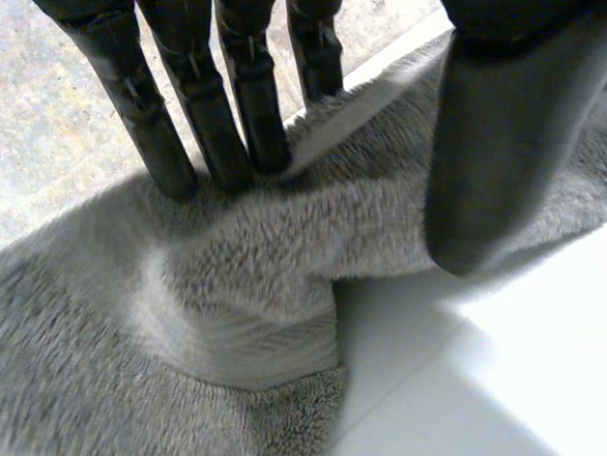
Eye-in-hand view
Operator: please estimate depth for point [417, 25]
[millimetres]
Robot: Around 714 millimetres.
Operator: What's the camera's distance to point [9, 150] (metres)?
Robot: Around 0.539 metres.
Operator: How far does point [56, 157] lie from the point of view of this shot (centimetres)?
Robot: Around 56.0 centimetres.
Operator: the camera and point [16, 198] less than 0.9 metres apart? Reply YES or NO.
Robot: YES.
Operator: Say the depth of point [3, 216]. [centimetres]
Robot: Around 55.4 centimetres.
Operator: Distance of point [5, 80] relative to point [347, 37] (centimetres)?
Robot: Around 49.6 centimetres.
